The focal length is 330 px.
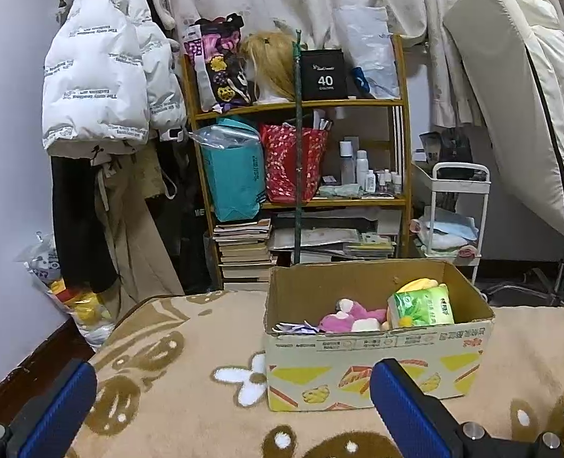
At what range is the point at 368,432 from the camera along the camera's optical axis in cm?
28.1

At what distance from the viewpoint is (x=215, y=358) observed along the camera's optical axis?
40.3cm

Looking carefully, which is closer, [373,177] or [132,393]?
[132,393]

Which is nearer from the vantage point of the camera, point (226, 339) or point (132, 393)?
point (132, 393)

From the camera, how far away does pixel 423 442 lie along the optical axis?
67mm

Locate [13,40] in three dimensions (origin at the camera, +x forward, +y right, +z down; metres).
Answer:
(0.749, -0.941, -0.766)

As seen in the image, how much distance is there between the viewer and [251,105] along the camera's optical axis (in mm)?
1039

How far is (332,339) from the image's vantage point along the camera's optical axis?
27.5 centimetres

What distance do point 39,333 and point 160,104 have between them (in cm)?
93.6

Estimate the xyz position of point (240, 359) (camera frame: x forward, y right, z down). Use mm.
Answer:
(399, -52, 170)

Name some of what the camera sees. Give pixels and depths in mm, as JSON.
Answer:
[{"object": "pink plush toy", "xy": [344, 318], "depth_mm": 394}, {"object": "open cardboard box", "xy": [335, 363], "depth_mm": 286}, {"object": "green tissue pack", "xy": [421, 307], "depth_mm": 335}, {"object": "wooden shelf", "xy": [344, 203], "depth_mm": 1053}, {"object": "white puffer jacket", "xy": [106, 82], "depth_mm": 663}]

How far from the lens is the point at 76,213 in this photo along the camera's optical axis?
859mm

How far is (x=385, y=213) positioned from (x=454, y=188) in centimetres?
31.7

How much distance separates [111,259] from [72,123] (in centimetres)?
53.3

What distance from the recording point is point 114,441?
27.0 centimetres

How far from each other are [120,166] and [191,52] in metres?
0.434

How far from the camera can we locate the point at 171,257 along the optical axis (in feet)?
3.812

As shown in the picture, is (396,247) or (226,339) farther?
(396,247)
